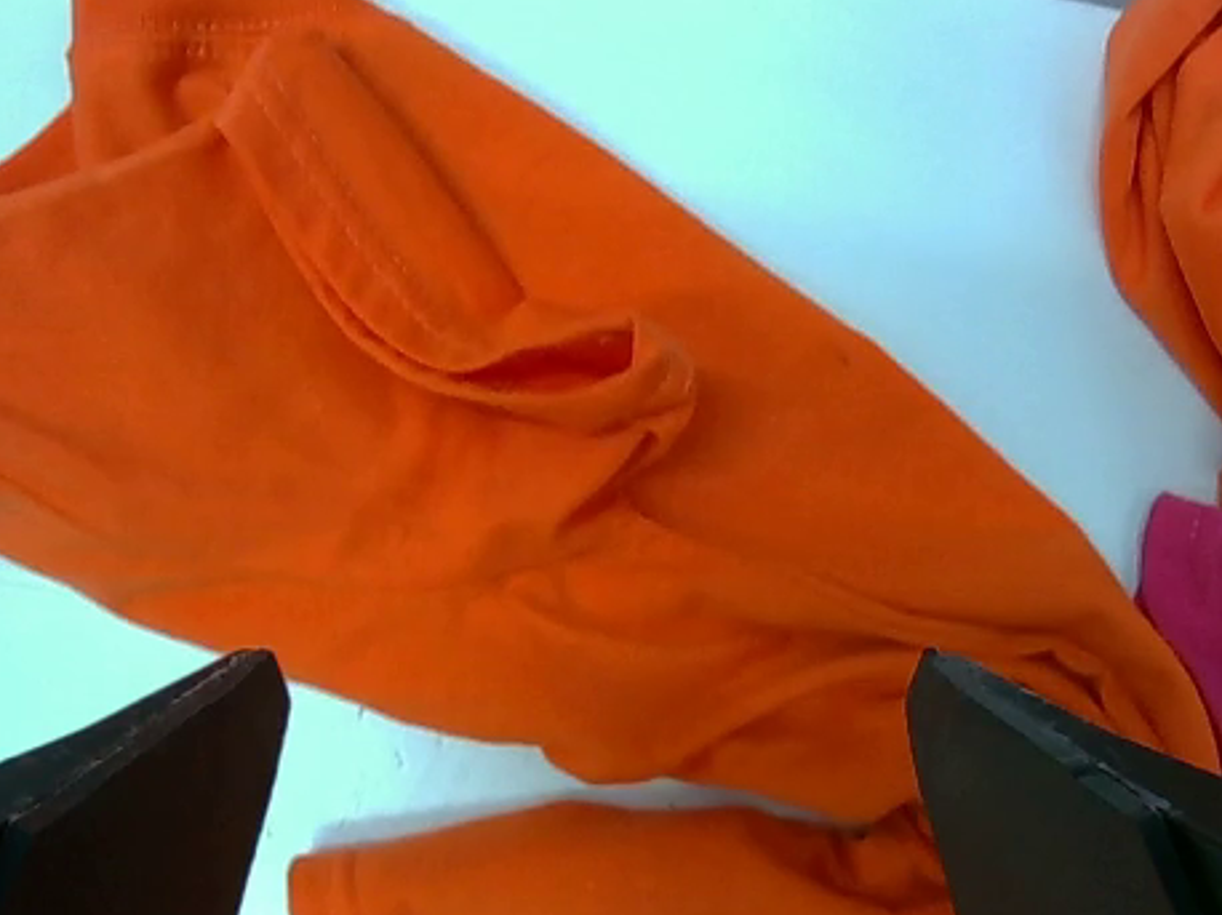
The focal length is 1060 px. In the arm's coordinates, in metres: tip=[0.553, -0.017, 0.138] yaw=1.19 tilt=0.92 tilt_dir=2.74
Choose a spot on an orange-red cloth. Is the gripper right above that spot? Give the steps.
Orange-red cloth: at (310, 353)
Spot straight below the gripper: (582, 645)
Error right in the image ≈ -0.068 m
Error up in the image ≈ 0.072 m
Image right, in the arm's axes = (cos(yaw), sin(yaw)) = (cos(1.19), sin(1.19)) = (0.372, 0.928)
Image up, in the arm's axes = (-sin(yaw), cos(yaw)) = (-0.928, 0.372)
Move = error right × image right + error up × image up = -0.068 × (0.372, 0.928) + 0.072 × (-0.928, 0.372) = (-0.092, -0.036) m
New position = tip + move = (0.553, -0.017) + (-0.092, -0.036) = (0.461, -0.053) m
Length of the move = √((-0.092)² + (-0.036)²) = 0.099 m
Lined up (within 0.02 m)? 0.099 ≥ 0.02, so no
